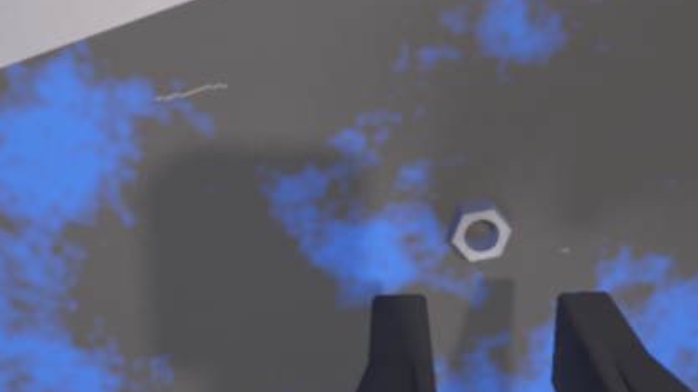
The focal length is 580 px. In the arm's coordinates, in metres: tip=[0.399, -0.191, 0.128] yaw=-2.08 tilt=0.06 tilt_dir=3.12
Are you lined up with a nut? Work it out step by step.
Nut: at (484, 243)
Where the gripper would land: (459, 236)
Offset right in the image ≈ 0.007 m
Offset up in the image ≈ -0.004 m
Image right, in the arm's axes = (cos(yaw), sin(yaw)) = (cos(-2.08), sin(-2.08)) = (-0.487, -0.873)
Image up, in the arm's axes = (-sin(yaw), cos(yaw)) = (0.873, -0.487)
Move = offset right × image right + offset up × image up = 0.007 × (-0.487, -0.873) + (-0.004) × (0.873, -0.487) = (-0.007, -0.004) m
New position = tip + move = (0.399, -0.191) + (-0.007, -0.004) = (0.392, -0.195) m
Length of the move = √((-0.007)² + (-0.004)²) = 0.008 m
Lined up (within 0.02 m)? 0.008 < 0.02, so yes
